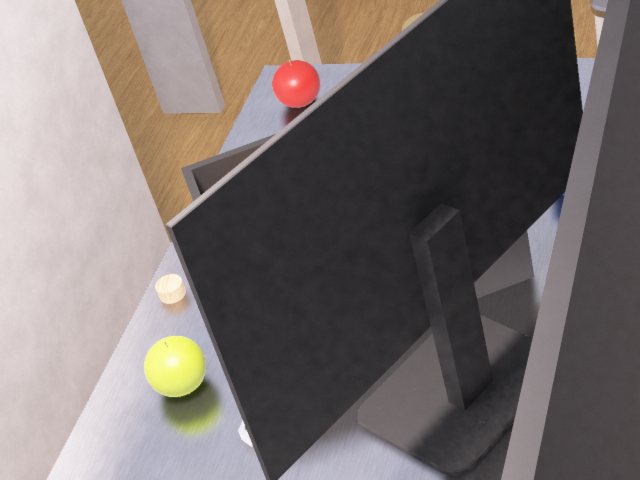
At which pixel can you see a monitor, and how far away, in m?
(390, 237), 1.333 m

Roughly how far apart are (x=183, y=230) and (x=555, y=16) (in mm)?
548

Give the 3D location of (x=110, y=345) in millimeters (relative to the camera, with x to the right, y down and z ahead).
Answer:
(-388, 195, 2377)

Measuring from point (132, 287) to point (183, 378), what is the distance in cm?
87.3

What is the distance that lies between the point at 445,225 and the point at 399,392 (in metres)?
0.286

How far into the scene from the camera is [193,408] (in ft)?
5.326

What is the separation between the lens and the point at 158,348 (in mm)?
1615

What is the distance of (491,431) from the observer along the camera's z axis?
58.14 inches

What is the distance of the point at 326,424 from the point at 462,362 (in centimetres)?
19.9

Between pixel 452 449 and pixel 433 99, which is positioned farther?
pixel 452 449

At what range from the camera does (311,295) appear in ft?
4.160

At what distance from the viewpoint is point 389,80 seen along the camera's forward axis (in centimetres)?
124.7

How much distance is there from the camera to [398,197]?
132.0cm

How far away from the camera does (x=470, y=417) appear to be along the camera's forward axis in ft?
4.919

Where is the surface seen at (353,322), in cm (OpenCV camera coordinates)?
(3.5, 8.6, 133.4)

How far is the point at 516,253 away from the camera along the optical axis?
1632mm

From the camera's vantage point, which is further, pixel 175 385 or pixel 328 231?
pixel 175 385

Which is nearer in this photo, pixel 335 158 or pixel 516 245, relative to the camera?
pixel 335 158
